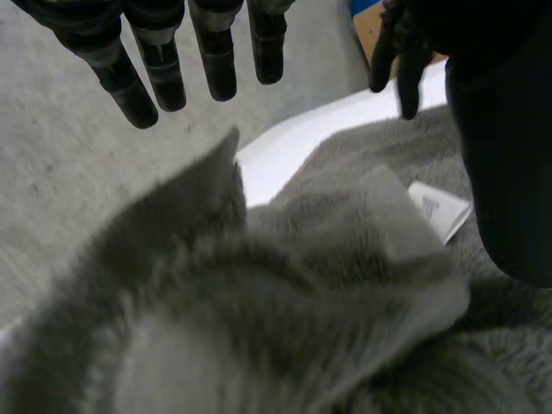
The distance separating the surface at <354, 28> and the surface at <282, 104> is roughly 530 millimetres.
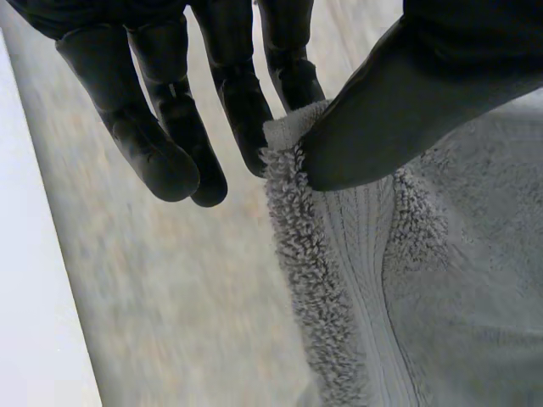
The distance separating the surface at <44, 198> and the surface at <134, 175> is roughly 151 millimetres.
